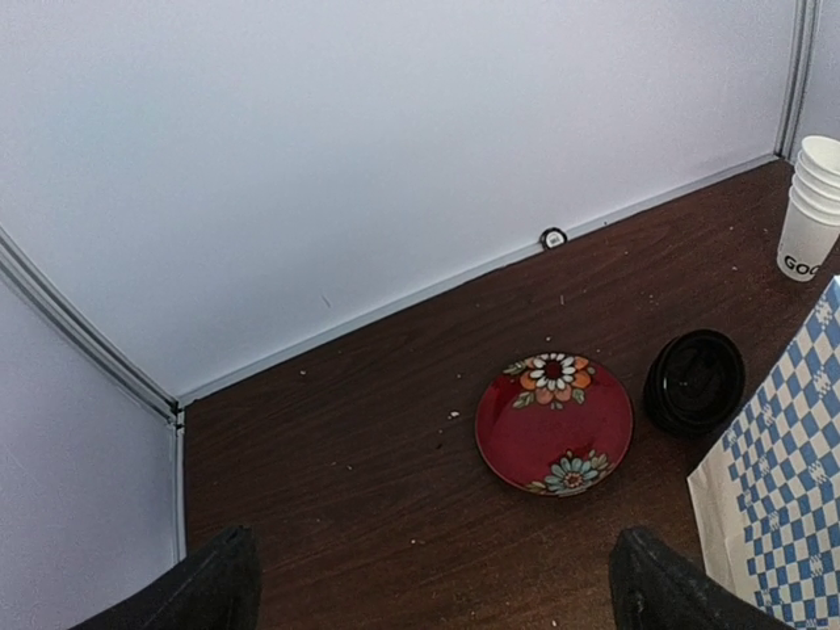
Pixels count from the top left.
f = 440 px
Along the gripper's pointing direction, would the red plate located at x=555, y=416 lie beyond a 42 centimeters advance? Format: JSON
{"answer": false}
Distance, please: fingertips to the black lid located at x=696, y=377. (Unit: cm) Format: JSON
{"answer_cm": 35.5}
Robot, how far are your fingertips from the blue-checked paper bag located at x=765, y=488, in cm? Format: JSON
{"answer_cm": 23.6}
